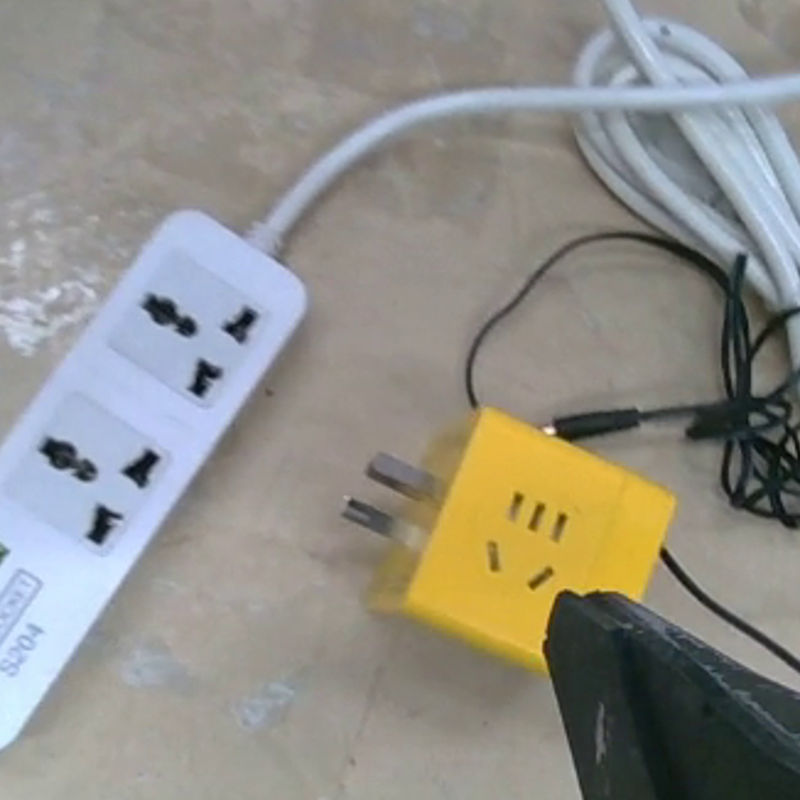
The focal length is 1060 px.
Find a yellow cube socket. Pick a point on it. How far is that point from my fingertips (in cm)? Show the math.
Where the fingertips would meet: pixel (253, 609), depth ≈ 14.8 cm
Yellow cube socket: pixel (528, 523), depth ≈ 27.3 cm
Forward = object depth - fingertip depth = 27.3 - 14.8 = 12.5 cm
Right of the fingertips ≈ 6.4 cm
Down from the fingertips ≈ -0.2 cm
Total distance = √(forward² + right² + down²) = √(12.5² + 6.4² + (-0.2)²) = 14.0 cm
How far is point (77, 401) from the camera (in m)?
0.291
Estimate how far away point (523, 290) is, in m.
0.337
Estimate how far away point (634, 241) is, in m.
0.352
